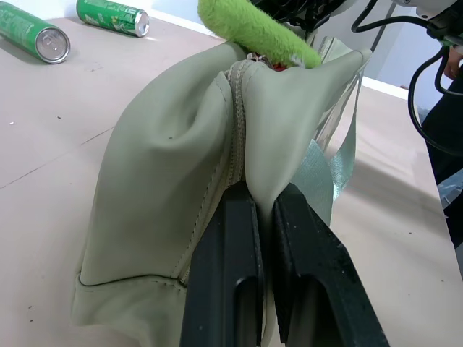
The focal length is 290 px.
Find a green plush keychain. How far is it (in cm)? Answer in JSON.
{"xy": [236, 21], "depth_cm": 12.4}
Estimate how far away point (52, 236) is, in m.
0.206
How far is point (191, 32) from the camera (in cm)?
72.4
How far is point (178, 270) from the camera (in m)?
0.105
